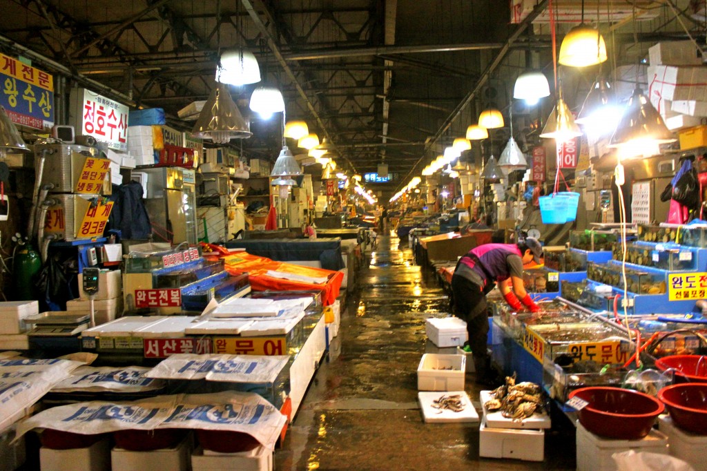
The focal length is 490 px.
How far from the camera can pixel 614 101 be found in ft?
16.2

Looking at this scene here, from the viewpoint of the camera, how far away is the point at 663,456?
2.95 metres

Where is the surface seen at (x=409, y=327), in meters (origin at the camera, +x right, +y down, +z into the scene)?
(0.94, 1.54, 8.31)

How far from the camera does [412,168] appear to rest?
36.7m

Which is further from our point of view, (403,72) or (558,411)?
(403,72)

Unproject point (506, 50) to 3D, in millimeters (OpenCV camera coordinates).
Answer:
(2511, -3032, 8102)

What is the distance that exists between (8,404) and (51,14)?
8422 mm

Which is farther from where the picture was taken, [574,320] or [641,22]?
[641,22]

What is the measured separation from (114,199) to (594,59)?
757cm

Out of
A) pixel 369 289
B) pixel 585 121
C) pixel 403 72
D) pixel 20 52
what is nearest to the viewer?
pixel 585 121

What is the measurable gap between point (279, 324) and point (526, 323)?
95.8 inches

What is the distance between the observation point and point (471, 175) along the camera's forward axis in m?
17.3

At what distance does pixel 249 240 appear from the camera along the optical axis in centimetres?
980

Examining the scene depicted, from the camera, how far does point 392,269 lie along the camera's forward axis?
52.5ft

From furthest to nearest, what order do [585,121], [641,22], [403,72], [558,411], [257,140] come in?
[257,140], [403,72], [641,22], [585,121], [558,411]

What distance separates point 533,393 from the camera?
407 cm

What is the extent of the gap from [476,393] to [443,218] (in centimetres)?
1457

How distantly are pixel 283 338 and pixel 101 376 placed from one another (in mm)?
1442

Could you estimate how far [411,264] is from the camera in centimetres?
1711

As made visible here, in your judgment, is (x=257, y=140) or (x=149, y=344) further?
(x=257, y=140)

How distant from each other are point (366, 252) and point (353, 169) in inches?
630

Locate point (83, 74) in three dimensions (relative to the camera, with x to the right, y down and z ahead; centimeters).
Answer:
(-533, -318, 973)

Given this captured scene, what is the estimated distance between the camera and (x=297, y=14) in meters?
10.4
